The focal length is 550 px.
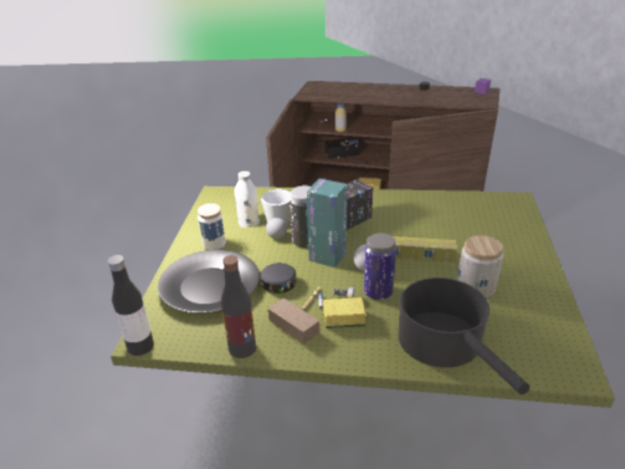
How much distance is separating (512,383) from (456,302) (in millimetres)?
303

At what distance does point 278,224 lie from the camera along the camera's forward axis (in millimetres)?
1465

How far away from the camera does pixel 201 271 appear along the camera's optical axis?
137.6 centimetres

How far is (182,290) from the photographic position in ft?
4.312

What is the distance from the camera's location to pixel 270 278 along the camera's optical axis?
129.7cm

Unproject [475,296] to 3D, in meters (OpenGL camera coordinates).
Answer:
(0.330, -0.128, -1.157)

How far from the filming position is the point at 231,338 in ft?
3.610

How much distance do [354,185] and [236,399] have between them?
91.9cm

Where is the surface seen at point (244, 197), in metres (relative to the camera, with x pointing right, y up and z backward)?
(-0.186, 0.100, -1.499)

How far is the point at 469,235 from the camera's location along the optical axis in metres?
1.487

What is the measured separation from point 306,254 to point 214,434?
79.9 centimetres

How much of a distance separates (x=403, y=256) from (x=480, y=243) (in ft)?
0.712

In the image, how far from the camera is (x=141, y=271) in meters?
2.611

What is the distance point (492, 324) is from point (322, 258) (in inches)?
16.59

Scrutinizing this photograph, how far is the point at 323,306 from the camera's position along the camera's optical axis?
1.226m

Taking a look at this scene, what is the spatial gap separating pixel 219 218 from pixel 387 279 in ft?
1.522

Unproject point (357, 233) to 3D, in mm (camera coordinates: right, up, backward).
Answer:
(119, 2, -1512)

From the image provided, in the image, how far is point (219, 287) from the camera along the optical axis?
1.319 metres
